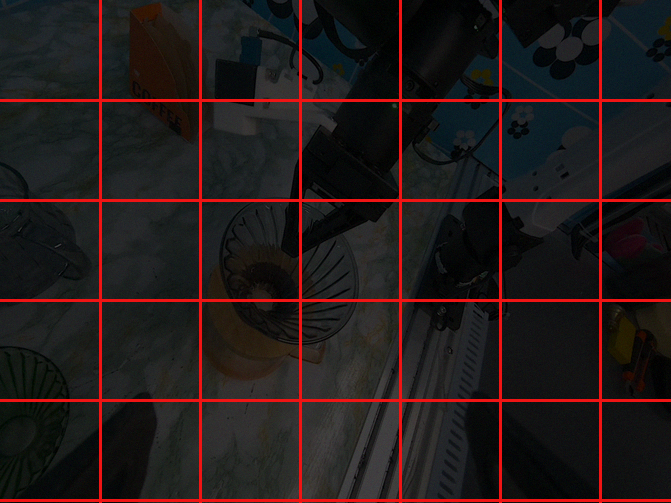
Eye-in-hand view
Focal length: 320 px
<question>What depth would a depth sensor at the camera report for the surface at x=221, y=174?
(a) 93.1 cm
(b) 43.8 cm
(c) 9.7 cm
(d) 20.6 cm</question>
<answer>b</answer>
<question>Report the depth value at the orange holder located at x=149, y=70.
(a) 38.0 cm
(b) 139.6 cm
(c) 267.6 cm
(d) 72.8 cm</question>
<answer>a</answer>
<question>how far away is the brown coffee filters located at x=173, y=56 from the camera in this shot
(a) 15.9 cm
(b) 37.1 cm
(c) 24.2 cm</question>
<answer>b</answer>
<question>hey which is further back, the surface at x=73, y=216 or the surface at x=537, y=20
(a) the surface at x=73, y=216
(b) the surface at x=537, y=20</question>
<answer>a</answer>
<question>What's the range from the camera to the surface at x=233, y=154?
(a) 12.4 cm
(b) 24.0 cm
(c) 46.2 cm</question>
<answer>c</answer>
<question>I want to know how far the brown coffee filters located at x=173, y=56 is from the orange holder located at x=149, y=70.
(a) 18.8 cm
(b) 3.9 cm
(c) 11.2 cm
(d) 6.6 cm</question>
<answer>b</answer>
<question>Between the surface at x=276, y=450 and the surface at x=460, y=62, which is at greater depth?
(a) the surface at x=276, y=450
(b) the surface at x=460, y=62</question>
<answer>a</answer>
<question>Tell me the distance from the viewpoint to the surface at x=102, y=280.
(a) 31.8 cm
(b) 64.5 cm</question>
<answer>a</answer>
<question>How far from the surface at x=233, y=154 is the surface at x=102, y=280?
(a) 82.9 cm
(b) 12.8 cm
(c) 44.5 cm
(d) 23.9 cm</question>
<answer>d</answer>
